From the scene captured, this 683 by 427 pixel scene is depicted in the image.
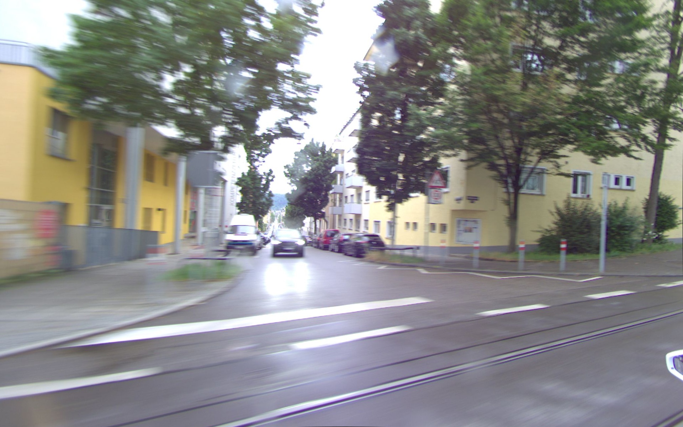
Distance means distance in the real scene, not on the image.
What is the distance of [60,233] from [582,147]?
16.2 m

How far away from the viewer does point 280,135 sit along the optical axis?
44.6ft

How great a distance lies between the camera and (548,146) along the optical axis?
47.5 ft

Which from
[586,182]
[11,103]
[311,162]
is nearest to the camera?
[11,103]

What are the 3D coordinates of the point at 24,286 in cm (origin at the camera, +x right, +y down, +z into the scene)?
(-623, 131, 683)

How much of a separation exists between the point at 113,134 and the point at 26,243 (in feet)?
36.8

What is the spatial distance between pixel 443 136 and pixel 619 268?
266 inches

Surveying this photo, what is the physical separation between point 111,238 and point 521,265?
1413 cm

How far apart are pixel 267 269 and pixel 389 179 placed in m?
7.25

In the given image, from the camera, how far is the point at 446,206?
1842 centimetres

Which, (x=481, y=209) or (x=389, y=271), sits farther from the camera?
(x=481, y=209)

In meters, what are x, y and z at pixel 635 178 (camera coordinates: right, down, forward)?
(15.80, -1.97, 18.98)

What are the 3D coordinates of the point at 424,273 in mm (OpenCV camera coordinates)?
(2325, 1604, 10167)

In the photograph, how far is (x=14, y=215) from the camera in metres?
7.67

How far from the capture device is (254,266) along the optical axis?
12.4 meters

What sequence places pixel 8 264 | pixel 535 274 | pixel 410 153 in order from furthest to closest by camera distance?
pixel 410 153 → pixel 535 274 → pixel 8 264

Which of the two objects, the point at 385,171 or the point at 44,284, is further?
the point at 385,171

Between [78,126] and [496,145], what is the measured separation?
56.9 ft

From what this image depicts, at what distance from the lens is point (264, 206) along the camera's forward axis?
1406 inches

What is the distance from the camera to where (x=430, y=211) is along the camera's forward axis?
2037 centimetres

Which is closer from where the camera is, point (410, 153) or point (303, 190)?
point (410, 153)

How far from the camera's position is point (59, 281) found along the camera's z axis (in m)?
7.50

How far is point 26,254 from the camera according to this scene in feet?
26.4
